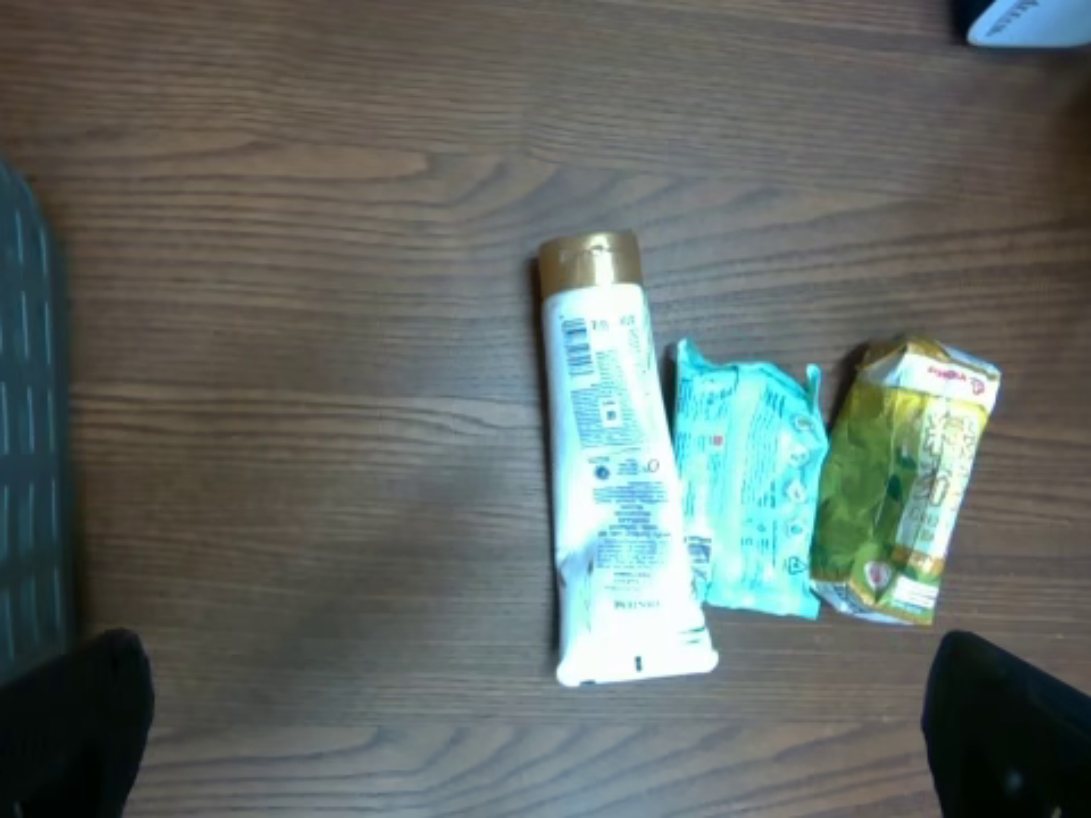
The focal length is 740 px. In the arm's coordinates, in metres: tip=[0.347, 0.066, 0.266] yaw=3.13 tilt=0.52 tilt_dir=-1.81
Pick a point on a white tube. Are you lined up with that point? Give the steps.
White tube: pixel (630, 621)
Spot straight below the gripper: (450, 505)
Error right in the image ≈ 0.084 m
Error up in the image ≈ -0.051 m
Image right, in the arm's axes = (cos(yaw), sin(yaw)) = (cos(3.13), sin(3.13)) = (-1.000, 0.012)
Image up, in the arm's axes = (-sin(yaw), cos(yaw)) = (-0.012, -1.000)
Move = error right × image right + error up × image up = 0.084 × (-1.000, 0.012) + (-0.051) × (-0.012, -1.000) = (-0.083, 0.052) m
Target = tip + move = (0.347, 0.066) + (-0.083, 0.052) = (0.264, 0.118) m
Distance to move = √((-0.083)² + 0.052²) = 0.098 m
Lined up (within 0.02 m)? 0.098 ≥ 0.02, so no
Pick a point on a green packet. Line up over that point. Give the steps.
Green packet: pixel (753, 444)
Spot straight below the gripper: (450, 505)
Error right in the image ≈ 0.148 m
Error up in the image ≈ 0.032 m
Image right, in the arm's axes = (cos(yaw), sin(yaw)) = (cos(3.13), sin(3.13)) = (-1.000, 0.012)
Image up, in the arm's axes = (-sin(yaw), cos(yaw)) = (-0.012, -1.000)
Move = error right × image right + error up × image up = 0.148 × (-1.000, 0.012) + 0.032 × (-0.012, -1.000) = (-0.148, -0.030) m
Target = tip + move = (0.347, 0.066) + (-0.148, -0.030) = (0.199, 0.036) m
Distance to move = √((-0.148)² + (-0.030)²) = 0.151 m
Lined up already (within 0.02 m)? 0.151 ≥ 0.02, so no
